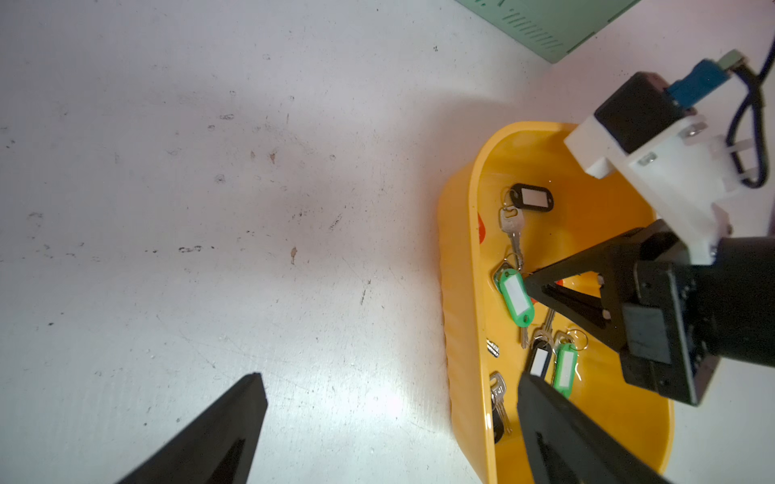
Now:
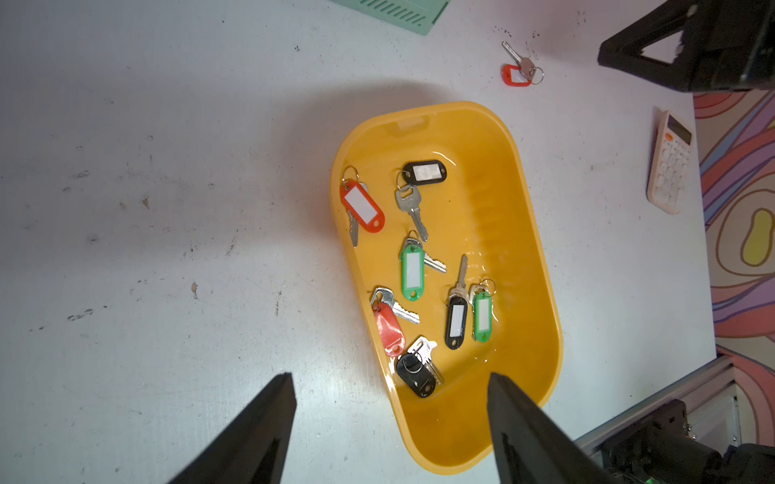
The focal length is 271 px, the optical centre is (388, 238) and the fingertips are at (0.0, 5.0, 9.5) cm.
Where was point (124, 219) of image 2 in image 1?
[250, 168]
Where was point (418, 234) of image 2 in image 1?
[515, 260]
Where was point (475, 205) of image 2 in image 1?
[577, 246]
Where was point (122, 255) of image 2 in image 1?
[240, 202]
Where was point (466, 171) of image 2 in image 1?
[576, 208]
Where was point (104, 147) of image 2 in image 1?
[252, 97]
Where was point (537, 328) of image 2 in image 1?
[619, 397]
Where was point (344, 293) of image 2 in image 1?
[428, 301]
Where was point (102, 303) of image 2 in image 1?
[211, 243]
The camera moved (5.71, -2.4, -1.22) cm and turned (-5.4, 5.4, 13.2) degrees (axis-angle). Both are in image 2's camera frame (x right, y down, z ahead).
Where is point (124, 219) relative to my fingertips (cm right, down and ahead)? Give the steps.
Same point in image 1: (250, 168)
Lens distortion: small
With the camera's turn undone = (250, 168) rotated by (5.4, -5.4, -13.2) degrees = (196, 175)
Disparity in x = 196 − 124 = 72 px
Pixels from centre = 196 − 388 = -192 px
Depth = (focal length × move right − pixels from centre × move ahead) / disparity = (271 × 5.71 − (-192) × (-1.22)) / 72 = (1547.41 − 234.24) / 72 = 1313.17 / 72 = 18.2 cm
Right of the camera = (x − centre x) × depth / focal length = (124 − 388) × 18.2 / 271 = -17.7 cm
Down from the camera = (y − centre y) × depth / focal length = (219 − 238) × 18.2 / 271 = -1.3 cm
Offset = (right, down, depth) − fingertips = (-17.7, -1.3, 18.2) − (0.0, 5.0, 9.5) = (-17.7, -6.3, 8.7) cm
Between the fingers? no
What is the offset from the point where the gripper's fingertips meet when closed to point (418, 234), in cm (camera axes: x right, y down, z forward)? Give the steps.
Same point in image 1: (515, 260)
Lens distortion: small
With the camera's turn undone = (515, 260) rotated by (5.4, -5.4, -13.2) degrees = (484, 209)
Disparity in x = 484 − 418 = 66 px
Pixels from centre = 484 − 388 = 96 px
Depth = (focal length × move right − pixels from centre × move ahead) / disparity = (271 × 5.71 − 96 × (-1.22)) / 66 = (1547.41 − (-117.12)) / 66 = 1664.53 / 66 = 25.2 cm
Right of the camera = (x − centre x) × depth / focal length = (418 − 388) × 25.2 / 271 = 2.8 cm
Down from the camera = (y − centre y) × depth / focal length = (234 − 238) × 25.2 / 271 = -0.4 cm
Offset = (right, down, depth) − fingertips = (2.8, -0.4, 25.2) − (0.0, 5.0, 9.5) = (2.8, -5.4, 15.7) cm
Between the fingers? no
